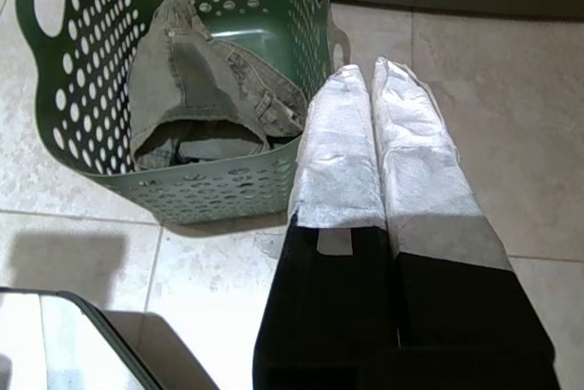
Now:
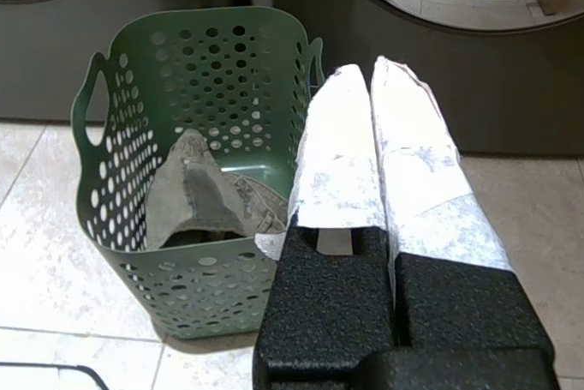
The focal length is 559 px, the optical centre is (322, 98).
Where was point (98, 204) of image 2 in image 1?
[66, 105]
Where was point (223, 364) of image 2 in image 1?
[224, 248]
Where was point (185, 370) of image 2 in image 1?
[185, 254]
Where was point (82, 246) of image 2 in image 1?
hidden
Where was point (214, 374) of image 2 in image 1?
[216, 257]
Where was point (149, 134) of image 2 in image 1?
[126, 0]
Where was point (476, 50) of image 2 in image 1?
out of view
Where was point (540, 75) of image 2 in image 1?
out of view
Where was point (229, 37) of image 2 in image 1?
out of view
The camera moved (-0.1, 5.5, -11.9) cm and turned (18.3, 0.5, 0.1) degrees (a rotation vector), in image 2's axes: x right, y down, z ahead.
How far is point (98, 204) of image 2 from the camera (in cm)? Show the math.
Match in image 1: (66, 105)
Lens distortion: small
Corrected for the turn = (66, 105) rotated by (-18.3, -0.5, -0.1) degrees = (45, 292)
Shift in y = 292 - 204 = 88 px
Pixels from centre = 292 - 98 = 194 px
Depth = (focal length * move down - pixels from centre * move ahead) / shift = (559 * 5.5 - 194 * (-11.9)) / 88 = (3074.5 - (-2308.6)) / 88 = 5383.1 / 88 = 61.2 cm
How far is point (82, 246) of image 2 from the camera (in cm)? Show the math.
Match in image 1: hidden, so can't triangulate
Depth ≈ 87.4 cm
